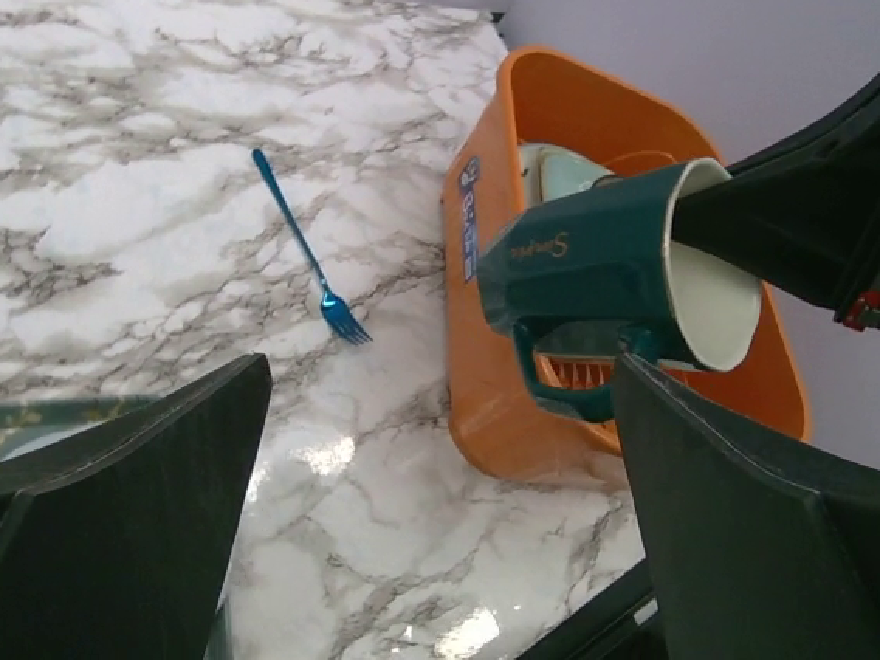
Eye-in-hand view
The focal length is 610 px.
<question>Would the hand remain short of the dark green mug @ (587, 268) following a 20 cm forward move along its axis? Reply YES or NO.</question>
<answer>NO</answer>
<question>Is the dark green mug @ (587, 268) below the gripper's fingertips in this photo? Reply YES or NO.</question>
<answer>NO</answer>
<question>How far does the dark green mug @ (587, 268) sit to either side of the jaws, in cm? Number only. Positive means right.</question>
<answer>5.4</answer>
